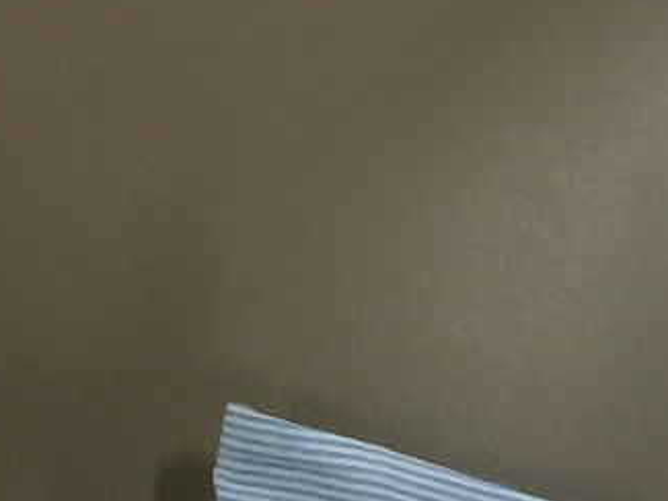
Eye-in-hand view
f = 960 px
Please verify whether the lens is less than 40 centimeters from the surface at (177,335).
Yes.

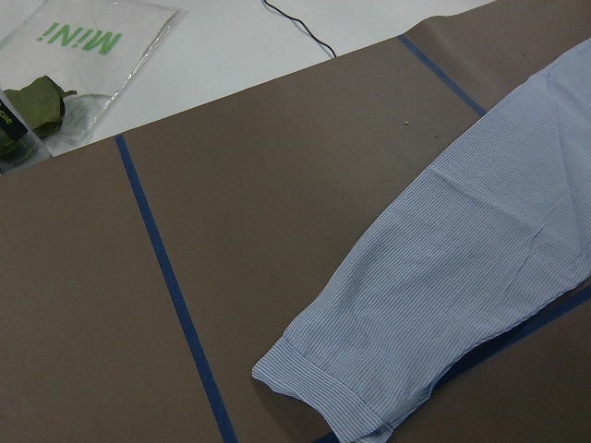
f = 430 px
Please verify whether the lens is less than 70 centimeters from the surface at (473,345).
Yes.

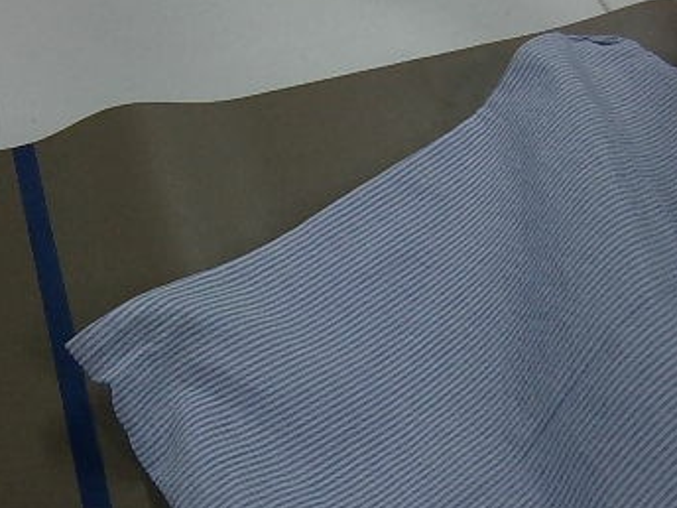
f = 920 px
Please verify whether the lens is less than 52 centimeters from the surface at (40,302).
Yes.

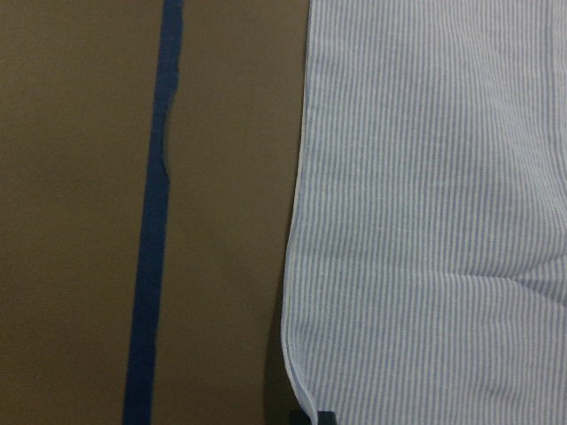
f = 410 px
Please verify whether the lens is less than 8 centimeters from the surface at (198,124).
No.

